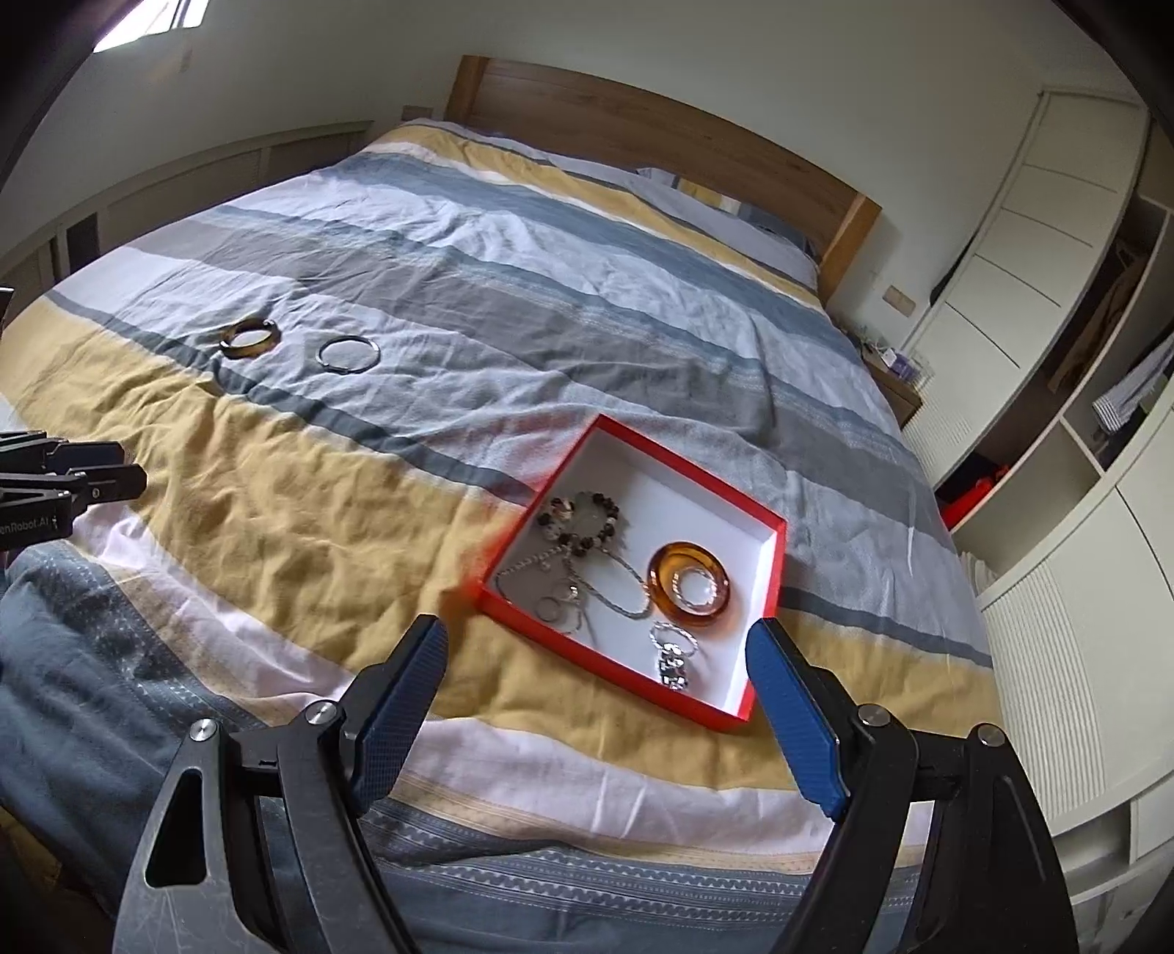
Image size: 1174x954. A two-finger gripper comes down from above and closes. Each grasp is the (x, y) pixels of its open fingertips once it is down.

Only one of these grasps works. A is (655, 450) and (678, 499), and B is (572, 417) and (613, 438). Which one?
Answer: A

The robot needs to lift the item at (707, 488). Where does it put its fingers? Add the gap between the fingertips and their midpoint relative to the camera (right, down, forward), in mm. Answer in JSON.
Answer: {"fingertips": [[555, 440], [601, 462]], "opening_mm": 45, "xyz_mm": [-17, -44, 401]}

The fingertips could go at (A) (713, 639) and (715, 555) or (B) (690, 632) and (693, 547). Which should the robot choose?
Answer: B

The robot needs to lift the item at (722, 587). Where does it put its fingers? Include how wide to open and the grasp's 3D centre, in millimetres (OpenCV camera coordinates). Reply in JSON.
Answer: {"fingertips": [[649, 549], [725, 624]], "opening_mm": 90, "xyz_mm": [74, 71, 364]}

